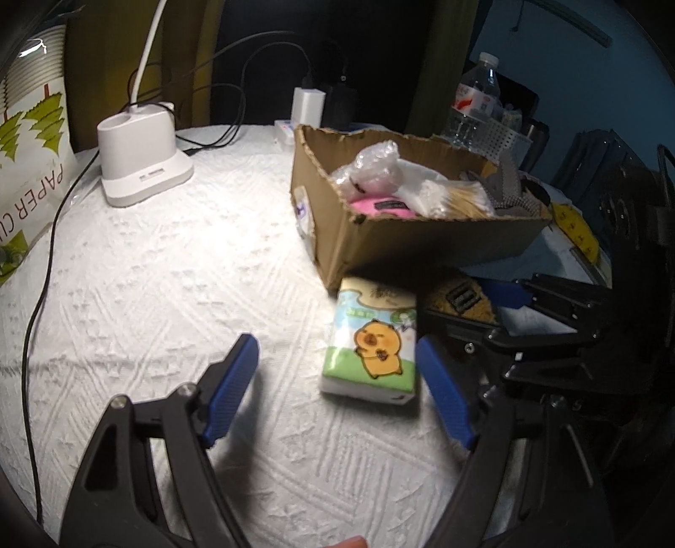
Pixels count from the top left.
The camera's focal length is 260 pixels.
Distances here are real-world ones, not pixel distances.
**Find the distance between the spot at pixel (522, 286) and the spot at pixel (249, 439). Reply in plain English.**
The vector from the spot at pixel (522, 286) to the spot at pixel (249, 439) has a length of 7.5 inches.

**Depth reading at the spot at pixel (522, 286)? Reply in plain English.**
The spot at pixel (522, 286) is at a depth of 5.8 inches.

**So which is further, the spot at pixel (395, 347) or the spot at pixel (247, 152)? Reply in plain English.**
Of the two, the spot at pixel (395, 347) and the spot at pixel (247, 152), the farther is the spot at pixel (247, 152).

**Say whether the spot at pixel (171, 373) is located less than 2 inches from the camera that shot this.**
no

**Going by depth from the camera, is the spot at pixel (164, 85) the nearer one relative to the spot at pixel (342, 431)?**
no

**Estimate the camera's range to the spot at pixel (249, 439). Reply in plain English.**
The spot at pixel (249, 439) sits 3.9 inches from the camera.

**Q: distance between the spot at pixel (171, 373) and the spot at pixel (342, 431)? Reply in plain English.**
The actual distance between the spot at pixel (171, 373) and the spot at pixel (342, 431) is close to 3.6 inches.

